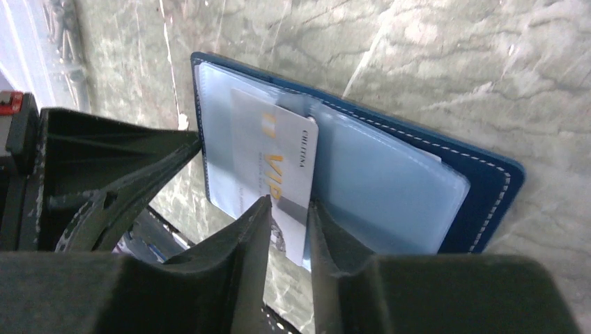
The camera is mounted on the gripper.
1. So is the navy-blue folding card holder at pixel (493, 173) left of the fingers, or right of them?
Easy: right.
2. Question for the scene: gripper goes 3 centimetres ahead in its facing direction — is the white card at pixel (274, 133) still beyond it?
Nope.
3. State the lateral offset of the white card at pixel (274, 133) with respect to the gripper tips.
I'd say 0.6 centimetres left.
